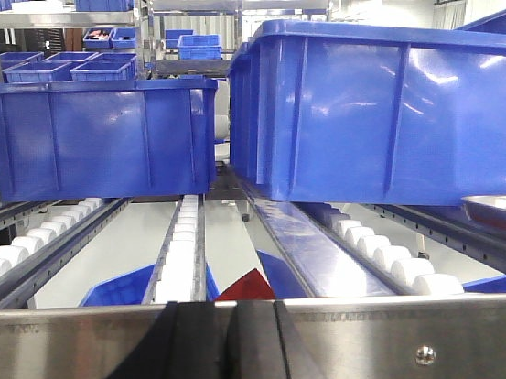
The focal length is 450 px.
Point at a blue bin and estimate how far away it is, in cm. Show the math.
Position in the image: (360, 113)
Edges: (372, 202), (377, 26)
Apparent size = sqrt((377 - 372)^2 + (202 - 26)^2) = 176 px
Actual size ≈ 17.4 cm
Depth = focal length * actual size / apparent size = 450 * 17.4 / 176 = 44.5 cm
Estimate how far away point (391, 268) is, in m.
0.334
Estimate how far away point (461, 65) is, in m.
0.457
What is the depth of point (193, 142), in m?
0.678
